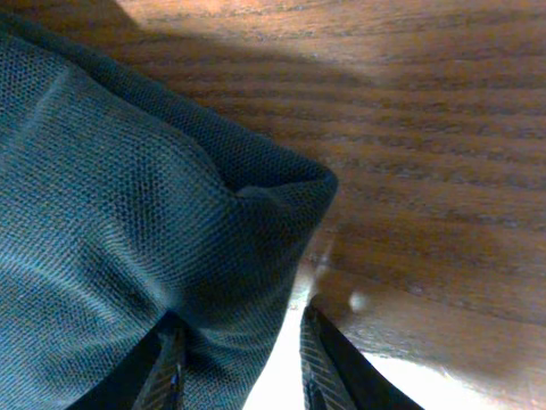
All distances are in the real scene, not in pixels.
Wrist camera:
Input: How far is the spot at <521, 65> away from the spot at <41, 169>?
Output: 96 mm.
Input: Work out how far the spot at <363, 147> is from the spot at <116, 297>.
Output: 65 mm.
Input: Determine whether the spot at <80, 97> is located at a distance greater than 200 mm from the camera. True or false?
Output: False.
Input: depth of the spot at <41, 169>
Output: 77 mm.
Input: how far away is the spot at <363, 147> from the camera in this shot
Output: 80 mm.
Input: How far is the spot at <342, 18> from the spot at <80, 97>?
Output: 58 mm.
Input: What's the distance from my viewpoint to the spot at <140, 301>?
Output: 84 mm.
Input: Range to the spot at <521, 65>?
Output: 68 mm.
